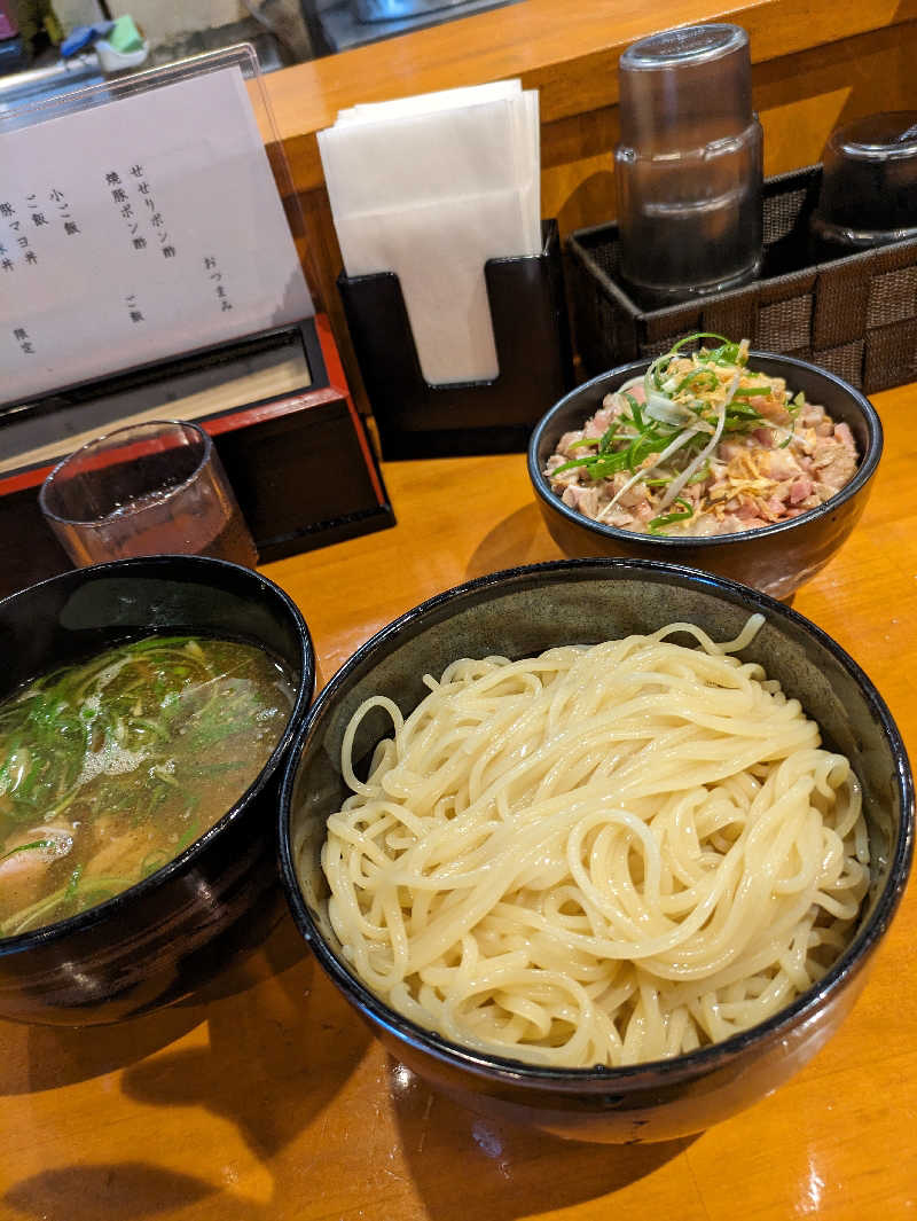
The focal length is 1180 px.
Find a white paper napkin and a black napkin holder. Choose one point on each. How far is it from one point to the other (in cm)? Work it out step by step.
White paper napkin: pixel (438, 208), depth ≈ 50.9 cm
Black napkin holder: pixel (464, 402), depth ≈ 56.5 cm
Difference across the image ≈ 7.5 cm
Depth difference = 56.5 − 50.9 = 5.6 cm
Straight-line distance = √(difference across the image² + depth difference²) = √(7.5² + 5.6²) = 9.4 cm
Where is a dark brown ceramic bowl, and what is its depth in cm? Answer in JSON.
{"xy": [722, 552], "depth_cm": 39.9}
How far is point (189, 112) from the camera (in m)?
0.497
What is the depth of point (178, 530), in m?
0.472
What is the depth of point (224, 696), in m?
0.412
